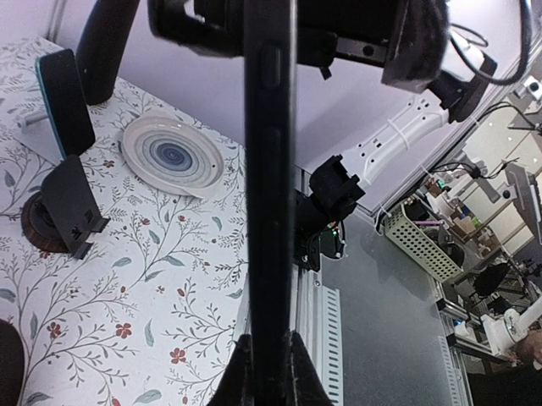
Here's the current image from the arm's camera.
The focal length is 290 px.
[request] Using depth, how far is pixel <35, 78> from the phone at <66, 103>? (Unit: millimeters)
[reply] I'd say 248 mm.
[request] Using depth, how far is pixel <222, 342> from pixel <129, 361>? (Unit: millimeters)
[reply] I'd say 111 mm.
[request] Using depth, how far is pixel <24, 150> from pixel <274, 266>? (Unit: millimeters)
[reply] I'd say 438 mm.
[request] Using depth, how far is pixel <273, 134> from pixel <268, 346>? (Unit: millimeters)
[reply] I'd say 46 mm.
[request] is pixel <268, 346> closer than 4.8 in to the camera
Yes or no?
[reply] yes
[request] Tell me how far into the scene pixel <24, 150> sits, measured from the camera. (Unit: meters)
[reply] 0.307 m from the camera.
